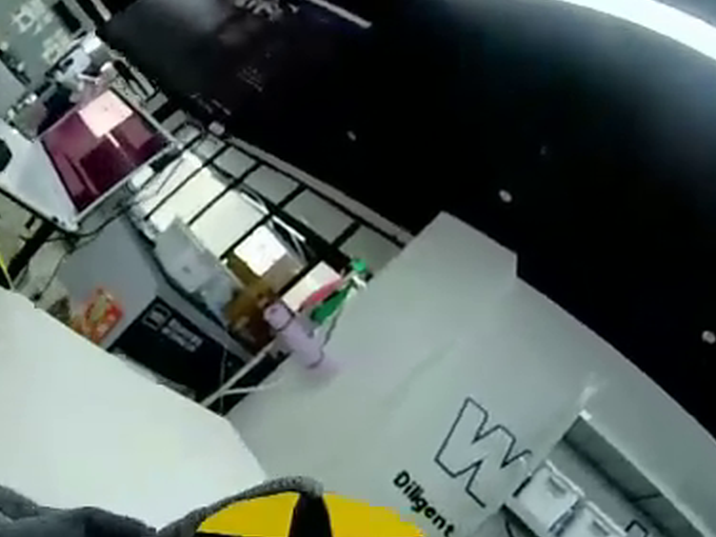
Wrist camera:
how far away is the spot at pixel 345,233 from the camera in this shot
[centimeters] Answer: roughly 428.9 centimeters
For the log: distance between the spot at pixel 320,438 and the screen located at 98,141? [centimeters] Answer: roughly 227.7 centimeters
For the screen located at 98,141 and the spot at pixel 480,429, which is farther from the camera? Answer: the spot at pixel 480,429
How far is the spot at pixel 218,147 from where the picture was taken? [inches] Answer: roughly 240.2 inches
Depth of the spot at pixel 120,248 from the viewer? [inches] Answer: roughly 89.0 inches
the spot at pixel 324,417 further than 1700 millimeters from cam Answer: yep
